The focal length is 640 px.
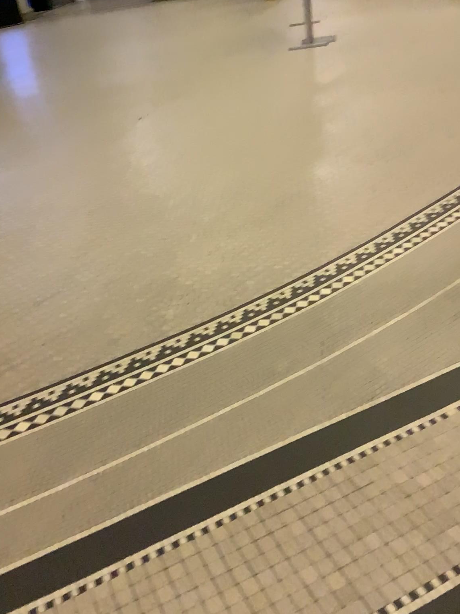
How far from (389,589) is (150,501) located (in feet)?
2.13

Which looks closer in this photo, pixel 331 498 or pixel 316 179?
pixel 331 498

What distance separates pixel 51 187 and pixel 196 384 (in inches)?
98.0

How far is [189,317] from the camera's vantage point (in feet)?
8.27

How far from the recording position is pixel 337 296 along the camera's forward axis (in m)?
2.50

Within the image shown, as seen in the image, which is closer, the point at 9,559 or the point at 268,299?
the point at 9,559

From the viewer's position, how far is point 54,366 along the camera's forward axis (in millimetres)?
2367

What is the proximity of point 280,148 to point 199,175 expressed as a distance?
0.61m

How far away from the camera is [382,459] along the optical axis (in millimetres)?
1748

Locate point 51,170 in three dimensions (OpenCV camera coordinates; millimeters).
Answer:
(-1265, -970, 4500)

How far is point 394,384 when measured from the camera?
6.60 ft

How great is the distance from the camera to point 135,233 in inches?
131

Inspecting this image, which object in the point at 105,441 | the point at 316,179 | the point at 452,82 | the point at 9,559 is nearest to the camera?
the point at 9,559

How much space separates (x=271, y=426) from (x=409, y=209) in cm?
162

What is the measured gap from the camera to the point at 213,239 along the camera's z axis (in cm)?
311

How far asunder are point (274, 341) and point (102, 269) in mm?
1076

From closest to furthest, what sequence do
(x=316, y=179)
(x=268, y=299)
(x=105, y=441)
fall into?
(x=105, y=441)
(x=268, y=299)
(x=316, y=179)

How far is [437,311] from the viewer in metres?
2.30

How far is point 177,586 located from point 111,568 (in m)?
0.18

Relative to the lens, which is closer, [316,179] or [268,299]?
[268,299]

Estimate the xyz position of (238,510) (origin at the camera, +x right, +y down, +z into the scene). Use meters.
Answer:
(0.02, 0.52, 1.66)

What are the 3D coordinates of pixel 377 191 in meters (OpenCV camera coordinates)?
(0.77, -0.61, 3.35)

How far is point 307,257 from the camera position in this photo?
2.81 metres
